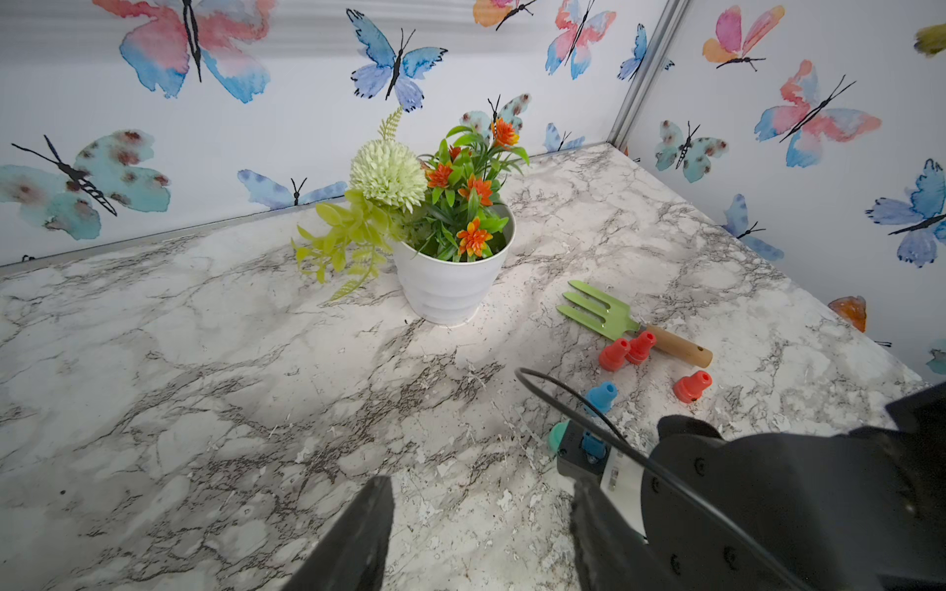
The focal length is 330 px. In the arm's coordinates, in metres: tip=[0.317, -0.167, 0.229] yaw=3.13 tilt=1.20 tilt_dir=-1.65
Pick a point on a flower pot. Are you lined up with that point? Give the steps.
Flower pot: pixel (445, 286)
Where the gripper would land if it went straight down: (429, 567)
Gap right in the image ≈ -0.009 m, after correcting for the viewing angle (in raw pixels, the point is right of the landing spot)
Gap up in the image ≈ 0.196 m
Image right, in the arm's axes = (cos(yaw), sin(yaw)) = (cos(3.13), sin(3.13)) = (-1.000, 0.012)
Image up, in the arm's axes = (-sin(yaw), cos(yaw)) = (-0.012, -1.000)
Move = gap right * image right + gap up * image up = -0.009 * (-1.000, 0.012) + 0.196 * (-0.012, -1.000) = (0.007, -0.196) m
Target = tip + move = (0.317, -0.167) + (0.007, -0.196) = (0.324, -0.363) m
Distance to move = sqrt(0.007^2 + (-0.196)^2) = 0.196 m
Lined up (within 0.02 m)? 0.196 >= 0.02, so no
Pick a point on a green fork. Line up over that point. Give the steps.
Green fork: pixel (612, 321)
Where the gripper would land if it went straight down: (429, 567)
Gap right in the image ≈ 0.215 m
Gap up in the image ≈ 0.245 m
Image right, in the arm's axes = (cos(yaw), sin(yaw)) = (cos(3.13), sin(3.13)) = (-1.000, 0.012)
Image up, in the arm's axes = (-sin(yaw), cos(yaw)) = (-0.012, -1.000)
Move = gap right * image right + gap up * image up = 0.215 * (-1.000, 0.012) + 0.245 * (-0.012, -1.000) = (-0.218, -0.242) m
Target = tip + move = (0.317, -0.167) + (-0.218, -0.242) = (0.099, -0.409) m
Distance to move = sqrt((-0.218)^2 + (-0.242)^2) = 0.326 m
Lined up before the move (within 0.02 m)? 0.326 >= 0.02, so no
